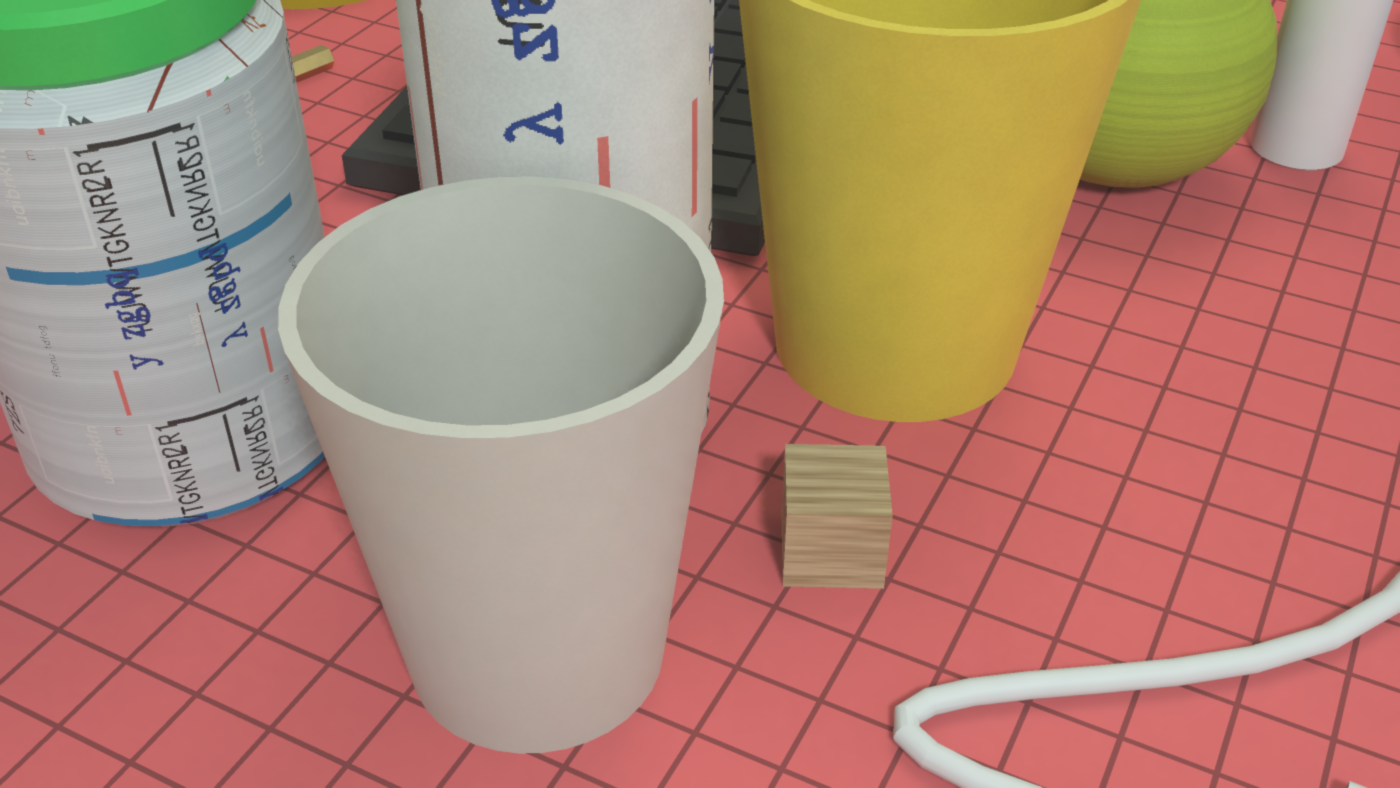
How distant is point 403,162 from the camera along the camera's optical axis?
44.9cm

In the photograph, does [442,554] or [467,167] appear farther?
[467,167]

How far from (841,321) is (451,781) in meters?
0.140

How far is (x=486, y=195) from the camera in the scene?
288 millimetres

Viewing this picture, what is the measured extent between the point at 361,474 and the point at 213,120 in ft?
0.285

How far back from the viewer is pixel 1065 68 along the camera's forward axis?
0.309 metres

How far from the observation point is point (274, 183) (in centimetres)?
31.2

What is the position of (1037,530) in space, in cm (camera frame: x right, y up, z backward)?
(7.8, -3.2, -34.9)

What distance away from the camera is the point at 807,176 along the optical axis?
0.336m

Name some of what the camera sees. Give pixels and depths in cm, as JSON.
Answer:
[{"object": "cup", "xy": [526, 514], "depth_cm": 24.6}]

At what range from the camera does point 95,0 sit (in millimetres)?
271

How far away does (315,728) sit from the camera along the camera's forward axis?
30.4cm

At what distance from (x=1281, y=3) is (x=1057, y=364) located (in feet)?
0.820

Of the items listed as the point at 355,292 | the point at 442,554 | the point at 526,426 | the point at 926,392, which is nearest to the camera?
the point at 526,426

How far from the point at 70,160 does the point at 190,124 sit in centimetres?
2.3

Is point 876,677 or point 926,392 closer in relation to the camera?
point 876,677

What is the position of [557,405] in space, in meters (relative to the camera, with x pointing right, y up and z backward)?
(-0.030, -0.002, -0.314)

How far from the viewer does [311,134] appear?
1.594 feet
